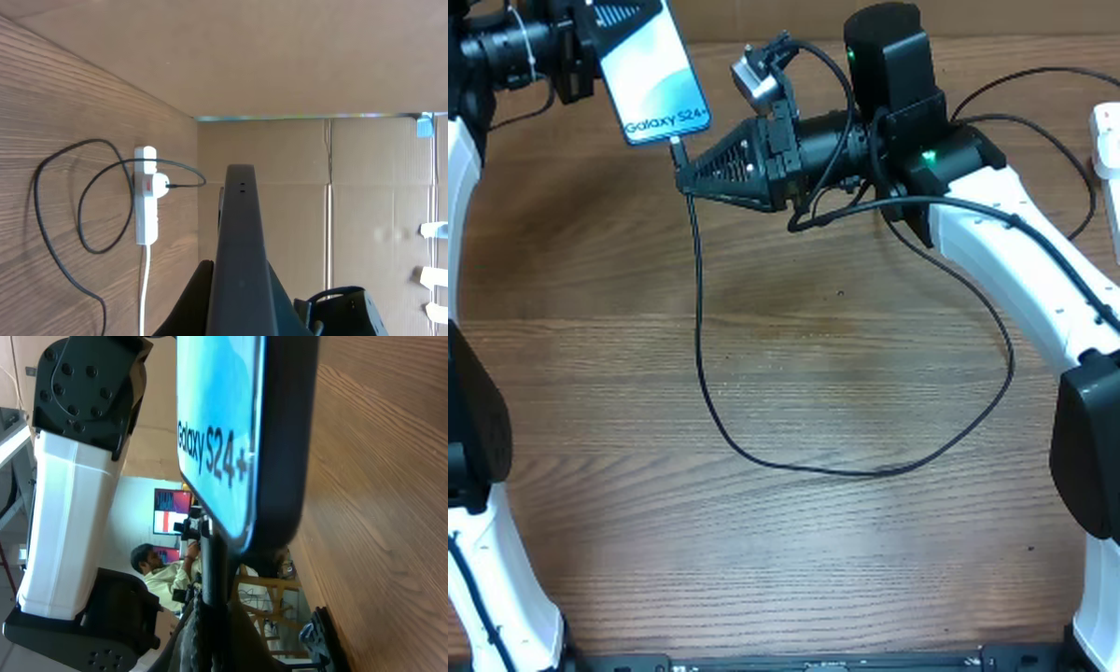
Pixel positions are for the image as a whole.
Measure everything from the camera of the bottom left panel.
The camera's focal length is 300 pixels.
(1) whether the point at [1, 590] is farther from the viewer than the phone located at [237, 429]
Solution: Yep.
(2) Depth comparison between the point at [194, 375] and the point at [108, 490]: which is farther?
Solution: point at [108, 490]
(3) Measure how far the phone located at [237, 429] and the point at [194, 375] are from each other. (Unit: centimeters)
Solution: 3.8
